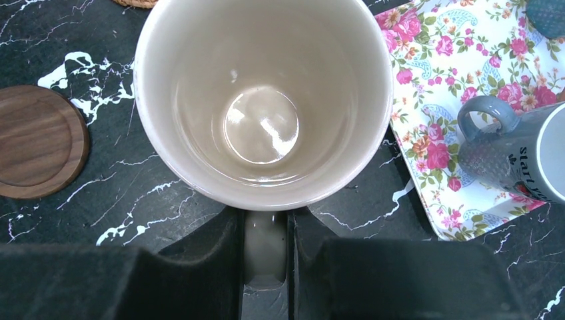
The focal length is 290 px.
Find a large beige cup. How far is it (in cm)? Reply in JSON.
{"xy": [264, 80], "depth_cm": 14.7}
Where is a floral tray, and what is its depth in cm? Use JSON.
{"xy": [470, 51], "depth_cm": 27.0}
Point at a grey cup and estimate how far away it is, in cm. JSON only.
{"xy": [511, 151], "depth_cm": 19.6}
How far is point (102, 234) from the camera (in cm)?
23.5
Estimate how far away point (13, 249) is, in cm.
3.3
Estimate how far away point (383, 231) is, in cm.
26.1
